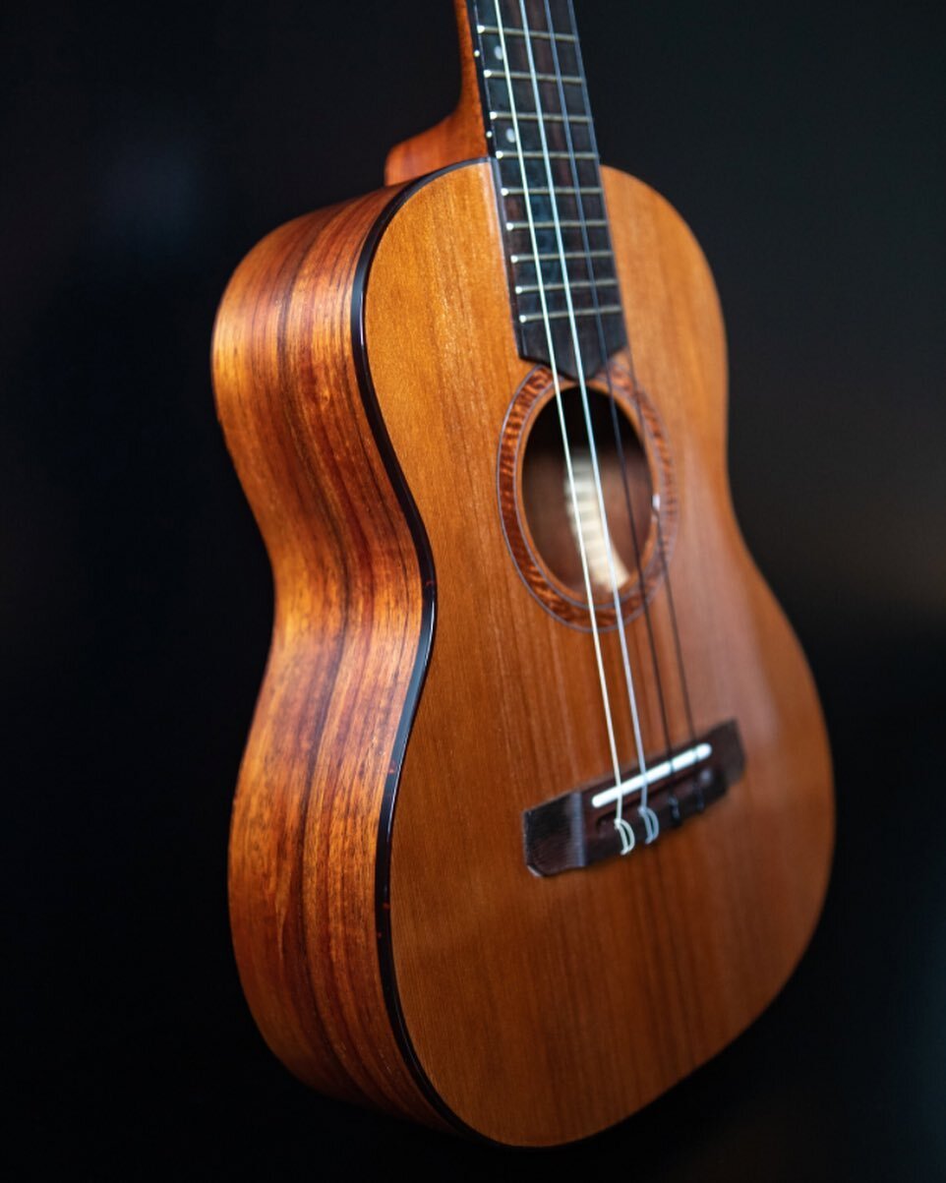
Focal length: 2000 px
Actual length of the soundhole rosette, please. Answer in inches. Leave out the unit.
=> 3.2
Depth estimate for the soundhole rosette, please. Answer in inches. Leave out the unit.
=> 26.1
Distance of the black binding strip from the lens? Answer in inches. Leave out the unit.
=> 22.6
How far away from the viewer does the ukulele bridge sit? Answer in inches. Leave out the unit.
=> 25.3
